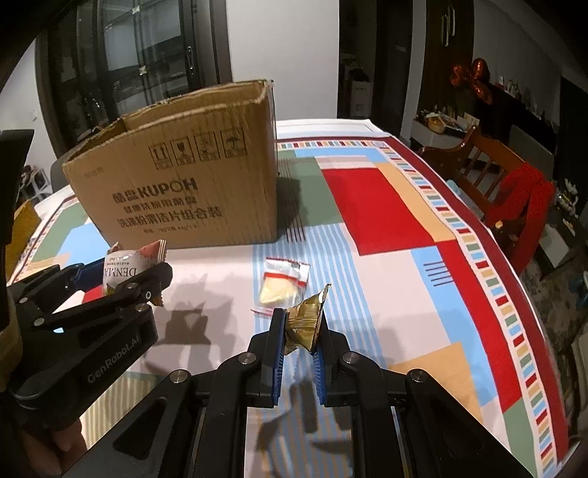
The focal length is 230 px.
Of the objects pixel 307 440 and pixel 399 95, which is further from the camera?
pixel 399 95

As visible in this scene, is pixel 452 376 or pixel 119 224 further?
pixel 119 224

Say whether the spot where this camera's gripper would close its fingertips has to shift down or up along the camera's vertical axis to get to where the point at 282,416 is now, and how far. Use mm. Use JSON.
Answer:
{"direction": "down", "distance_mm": 82}

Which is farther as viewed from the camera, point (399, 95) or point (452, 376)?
point (399, 95)

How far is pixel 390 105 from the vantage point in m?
2.313

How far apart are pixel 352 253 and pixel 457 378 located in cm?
16.4

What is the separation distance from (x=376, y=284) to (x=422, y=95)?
2485 mm

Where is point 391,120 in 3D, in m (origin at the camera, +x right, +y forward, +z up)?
(1.223, 2.403, 1.734)

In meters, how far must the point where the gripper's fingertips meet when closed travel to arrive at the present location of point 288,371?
0.061

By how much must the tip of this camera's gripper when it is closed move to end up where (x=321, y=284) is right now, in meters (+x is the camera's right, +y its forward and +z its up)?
(0.021, 0.081, 0.008)

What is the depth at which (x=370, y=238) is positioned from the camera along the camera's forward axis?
0.246 meters

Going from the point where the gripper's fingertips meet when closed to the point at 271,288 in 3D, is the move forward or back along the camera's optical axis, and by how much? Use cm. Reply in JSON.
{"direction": "forward", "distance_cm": 6.8}

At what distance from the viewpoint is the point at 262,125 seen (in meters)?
0.146

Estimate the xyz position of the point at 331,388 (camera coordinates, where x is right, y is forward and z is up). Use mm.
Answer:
(11, 64, -44)

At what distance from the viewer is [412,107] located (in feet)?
6.090

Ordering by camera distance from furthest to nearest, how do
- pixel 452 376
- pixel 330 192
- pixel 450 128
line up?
pixel 450 128 > pixel 330 192 > pixel 452 376

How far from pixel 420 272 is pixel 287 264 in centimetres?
13.9

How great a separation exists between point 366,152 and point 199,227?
0.348 metres

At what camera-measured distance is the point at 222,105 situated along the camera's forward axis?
127 mm

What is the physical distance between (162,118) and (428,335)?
408mm

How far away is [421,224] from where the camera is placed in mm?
259

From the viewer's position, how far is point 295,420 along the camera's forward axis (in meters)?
0.131

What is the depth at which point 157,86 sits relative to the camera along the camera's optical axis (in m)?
2.108

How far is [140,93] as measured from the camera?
2.030 metres

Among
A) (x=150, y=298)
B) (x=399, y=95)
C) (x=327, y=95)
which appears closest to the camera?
(x=150, y=298)

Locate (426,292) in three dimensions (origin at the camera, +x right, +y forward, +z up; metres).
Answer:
(0.127, 0.197, -0.038)
